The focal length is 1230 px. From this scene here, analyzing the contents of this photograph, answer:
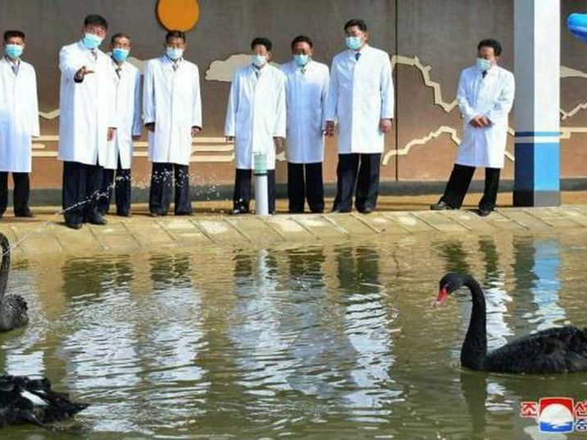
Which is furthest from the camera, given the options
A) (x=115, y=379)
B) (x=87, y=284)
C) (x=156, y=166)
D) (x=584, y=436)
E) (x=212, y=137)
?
(x=212, y=137)

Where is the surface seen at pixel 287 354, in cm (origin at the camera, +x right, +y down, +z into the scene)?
(-3, 71, 646)

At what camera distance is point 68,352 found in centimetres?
651

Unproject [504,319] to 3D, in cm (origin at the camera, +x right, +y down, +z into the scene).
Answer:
(128, 60, 748)

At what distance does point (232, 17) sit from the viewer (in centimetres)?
1572

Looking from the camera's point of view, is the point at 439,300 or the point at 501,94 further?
the point at 501,94

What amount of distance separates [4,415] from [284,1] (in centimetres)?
1173

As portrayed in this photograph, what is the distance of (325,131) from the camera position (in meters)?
13.7

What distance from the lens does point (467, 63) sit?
1708 centimetres

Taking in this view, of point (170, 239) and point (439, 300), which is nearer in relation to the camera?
point (439, 300)

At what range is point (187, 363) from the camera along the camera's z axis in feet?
20.6

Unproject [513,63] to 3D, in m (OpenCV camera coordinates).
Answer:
(3.06, -2.18, 17.20)

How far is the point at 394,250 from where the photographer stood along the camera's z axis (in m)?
11.1

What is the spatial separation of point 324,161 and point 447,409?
11240mm

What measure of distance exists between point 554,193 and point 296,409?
372 inches

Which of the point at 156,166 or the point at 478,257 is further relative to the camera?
the point at 156,166

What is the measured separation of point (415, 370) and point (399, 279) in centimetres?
320

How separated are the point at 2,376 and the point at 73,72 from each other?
6.86 metres

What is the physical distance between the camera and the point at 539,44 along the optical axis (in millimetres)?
14029

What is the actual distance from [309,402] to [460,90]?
8779 mm

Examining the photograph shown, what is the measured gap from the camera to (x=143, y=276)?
9414 millimetres

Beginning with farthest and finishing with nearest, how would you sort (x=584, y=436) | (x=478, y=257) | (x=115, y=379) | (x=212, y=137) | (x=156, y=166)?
(x=212, y=137)
(x=156, y=166)
(x=478, y=257)
(x=115, y=379)
(x=584, y=436)

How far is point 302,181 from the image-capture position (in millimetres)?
13744
